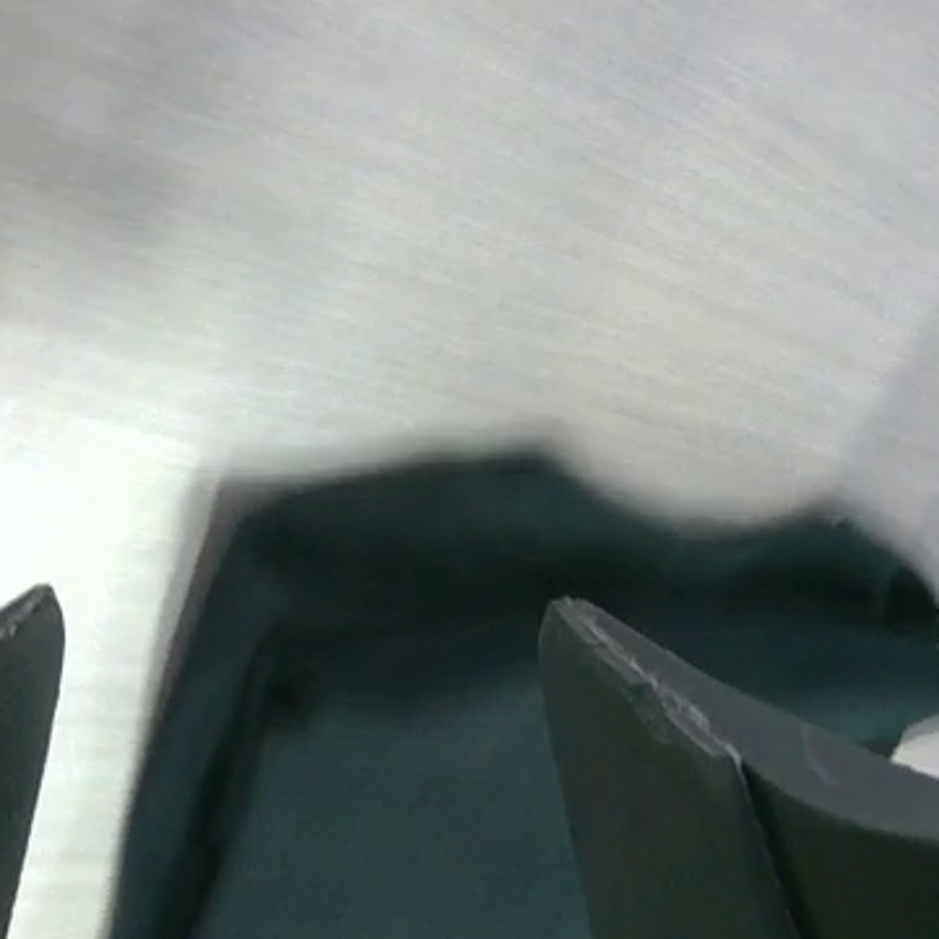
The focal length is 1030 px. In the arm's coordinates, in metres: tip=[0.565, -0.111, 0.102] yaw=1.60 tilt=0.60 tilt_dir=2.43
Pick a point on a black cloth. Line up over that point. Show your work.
Black cloth: at (349, 909)
Where the gripper would land: (152, 416)
Gap right in the picture ≈ 0.045 m
Gap up in the picture ≈ -0.158 m
Picture right, in the arm's axes = (cos(yaw), sin(yaw)) = (cos(1.60), sin(1.60)) = (-0.029, 1.000)
Picture up, in the arm's axes = (-sin(yaw), cos(yaw)) = (-1.000, -0.029)
Move = gap right × picture right + gap up × picture up = 0.045 × (-0.029, 1.000) + (-0.158) × (-1.000, -0.029) = (0.157, 0.050) m
New position = tip + move = (0.565, -0.111) + (0.157, 0.050) = (0.722, -0.061) m
Length of the move = √(0.157² + 0.050²) = 0.165 m
Already lined up (within 0.02 m)? 0.165 ≥ 0.02, so no
